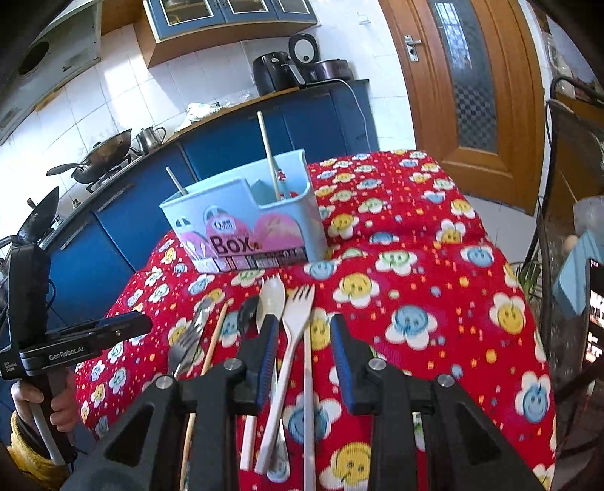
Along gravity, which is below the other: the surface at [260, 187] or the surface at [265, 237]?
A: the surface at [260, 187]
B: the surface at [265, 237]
B
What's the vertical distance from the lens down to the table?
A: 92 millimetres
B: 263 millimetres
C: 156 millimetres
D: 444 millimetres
C
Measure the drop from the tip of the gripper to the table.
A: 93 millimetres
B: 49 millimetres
B
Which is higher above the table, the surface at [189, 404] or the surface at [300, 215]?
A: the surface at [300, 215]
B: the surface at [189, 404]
B
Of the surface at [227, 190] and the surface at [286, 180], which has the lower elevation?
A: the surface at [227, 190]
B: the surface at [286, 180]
B
